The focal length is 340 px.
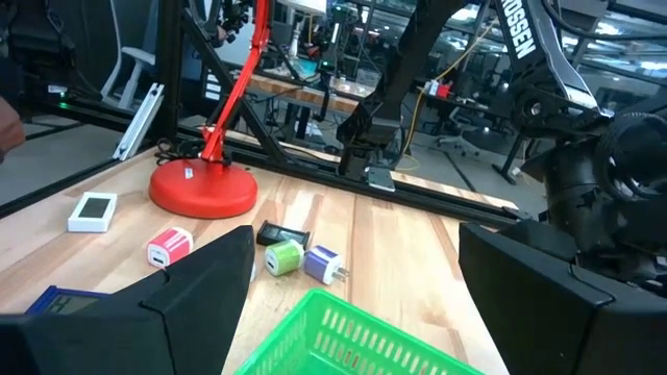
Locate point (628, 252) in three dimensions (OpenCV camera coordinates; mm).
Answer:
(225, 52, 255)

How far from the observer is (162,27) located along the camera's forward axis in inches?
21.89

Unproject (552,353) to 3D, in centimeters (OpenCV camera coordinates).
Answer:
(4.5, 3.5, 6.9)

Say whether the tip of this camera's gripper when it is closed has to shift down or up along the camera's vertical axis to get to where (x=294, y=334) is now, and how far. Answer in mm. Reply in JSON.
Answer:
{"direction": "down", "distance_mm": 95}

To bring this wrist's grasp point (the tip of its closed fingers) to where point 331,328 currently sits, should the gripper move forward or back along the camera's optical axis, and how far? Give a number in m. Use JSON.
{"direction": "forward", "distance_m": 0.171}

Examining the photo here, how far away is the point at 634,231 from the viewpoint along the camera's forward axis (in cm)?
24.7

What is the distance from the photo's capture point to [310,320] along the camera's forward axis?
276mm

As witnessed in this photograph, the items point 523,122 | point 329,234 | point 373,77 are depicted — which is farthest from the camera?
point 373,77

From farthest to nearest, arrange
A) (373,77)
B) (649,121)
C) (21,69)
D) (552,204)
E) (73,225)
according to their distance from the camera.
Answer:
(373,77) → (21,69) → (73,225) → (552,204) → (649,121)

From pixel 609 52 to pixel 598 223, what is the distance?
5.508 metres

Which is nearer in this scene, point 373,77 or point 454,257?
point 454,257

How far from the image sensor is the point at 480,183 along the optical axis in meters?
3.612

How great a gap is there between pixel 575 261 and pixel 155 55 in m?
0.643

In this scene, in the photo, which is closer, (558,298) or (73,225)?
(558,298)

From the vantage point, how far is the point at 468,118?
14.951 ft

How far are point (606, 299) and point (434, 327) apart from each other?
0.331 m

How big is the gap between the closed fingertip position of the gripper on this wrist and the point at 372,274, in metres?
0.326

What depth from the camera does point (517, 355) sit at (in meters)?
0.080

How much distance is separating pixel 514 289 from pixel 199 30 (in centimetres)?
61.0

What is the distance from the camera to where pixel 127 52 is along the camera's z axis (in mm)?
1831

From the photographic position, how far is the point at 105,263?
0.331 metres

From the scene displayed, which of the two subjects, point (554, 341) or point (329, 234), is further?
point (329, 234)

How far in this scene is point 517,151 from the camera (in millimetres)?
4466

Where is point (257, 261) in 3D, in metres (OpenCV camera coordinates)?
(-0.085, 0.089, 0.388)

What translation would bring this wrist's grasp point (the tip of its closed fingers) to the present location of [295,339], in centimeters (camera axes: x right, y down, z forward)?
(-3.9, 10.0, 15.0)

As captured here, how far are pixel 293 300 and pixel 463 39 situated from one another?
4492mm

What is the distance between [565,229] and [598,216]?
0.026 meters
